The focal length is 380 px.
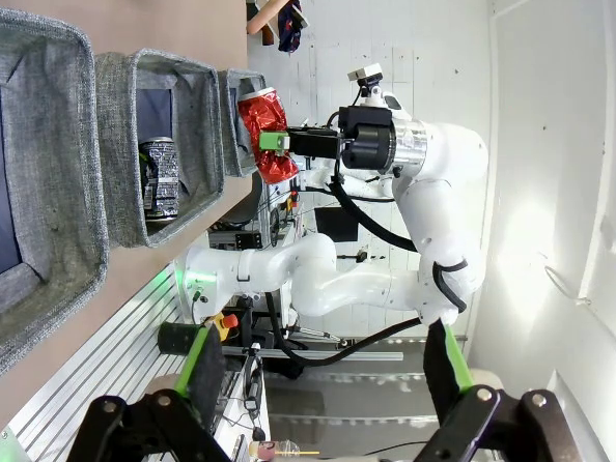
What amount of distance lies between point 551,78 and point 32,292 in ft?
9.87

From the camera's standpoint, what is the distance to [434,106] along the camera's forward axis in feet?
11.11

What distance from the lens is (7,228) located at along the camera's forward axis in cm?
25.2

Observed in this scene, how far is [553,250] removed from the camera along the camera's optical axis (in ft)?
7.46

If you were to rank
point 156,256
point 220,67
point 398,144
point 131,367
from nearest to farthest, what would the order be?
point 398,144 → point 156,256 → point 131,367 → point 220,67

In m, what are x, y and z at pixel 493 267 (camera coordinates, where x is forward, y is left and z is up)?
(3.341, -1.795, -0.352)

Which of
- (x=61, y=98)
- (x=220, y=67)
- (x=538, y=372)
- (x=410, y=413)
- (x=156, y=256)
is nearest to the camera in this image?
(x=61, y=98)

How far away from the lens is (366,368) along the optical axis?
11.643 ft

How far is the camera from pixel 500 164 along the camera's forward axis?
3.23 meters

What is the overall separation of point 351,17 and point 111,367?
361.7cm

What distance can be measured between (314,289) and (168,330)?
359mm

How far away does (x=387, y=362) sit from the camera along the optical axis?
361.5 cm

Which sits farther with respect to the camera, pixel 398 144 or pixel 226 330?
pixel 226 330

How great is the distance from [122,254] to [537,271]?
286.0cm

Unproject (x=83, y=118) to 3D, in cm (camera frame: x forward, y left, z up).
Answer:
(26.1, 18.4, 9.3)

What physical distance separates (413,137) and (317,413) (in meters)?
3.15

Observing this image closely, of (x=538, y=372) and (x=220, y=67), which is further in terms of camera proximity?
(x=538, y=372)

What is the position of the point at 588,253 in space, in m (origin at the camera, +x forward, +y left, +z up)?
(1.840, -1.709, -0.130)

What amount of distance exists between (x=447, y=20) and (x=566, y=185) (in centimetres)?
207.6

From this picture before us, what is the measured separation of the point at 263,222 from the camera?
6.527 feet

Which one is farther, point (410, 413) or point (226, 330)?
point (410, 413)

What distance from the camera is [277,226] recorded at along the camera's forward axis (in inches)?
86.49

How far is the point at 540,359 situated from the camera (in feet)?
7.54
